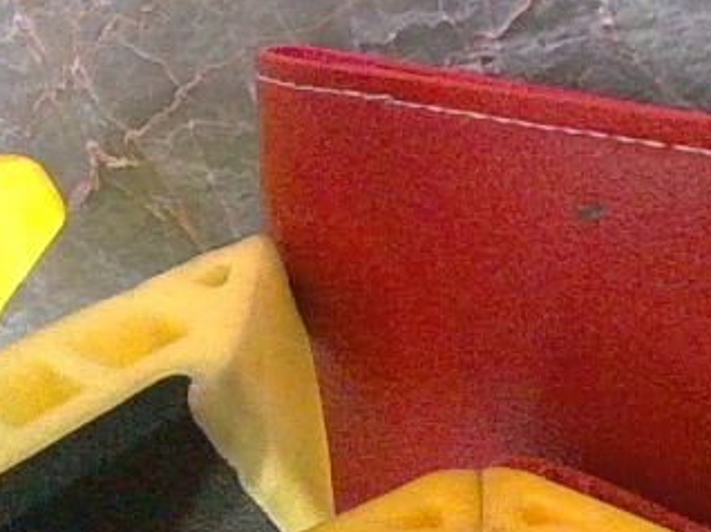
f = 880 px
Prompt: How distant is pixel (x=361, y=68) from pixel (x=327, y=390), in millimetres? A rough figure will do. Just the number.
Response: 43

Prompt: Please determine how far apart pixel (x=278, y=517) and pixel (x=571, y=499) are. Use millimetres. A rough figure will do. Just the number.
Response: 33

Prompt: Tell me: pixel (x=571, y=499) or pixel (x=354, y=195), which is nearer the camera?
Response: pixel (x=571, y=499)

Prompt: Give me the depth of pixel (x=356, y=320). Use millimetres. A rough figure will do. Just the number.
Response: 112

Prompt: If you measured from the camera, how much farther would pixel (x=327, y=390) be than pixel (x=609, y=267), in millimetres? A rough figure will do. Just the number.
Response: 32

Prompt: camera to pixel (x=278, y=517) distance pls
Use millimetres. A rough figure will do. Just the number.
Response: 99

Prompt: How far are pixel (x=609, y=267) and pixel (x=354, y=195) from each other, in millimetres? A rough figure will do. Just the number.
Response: 33

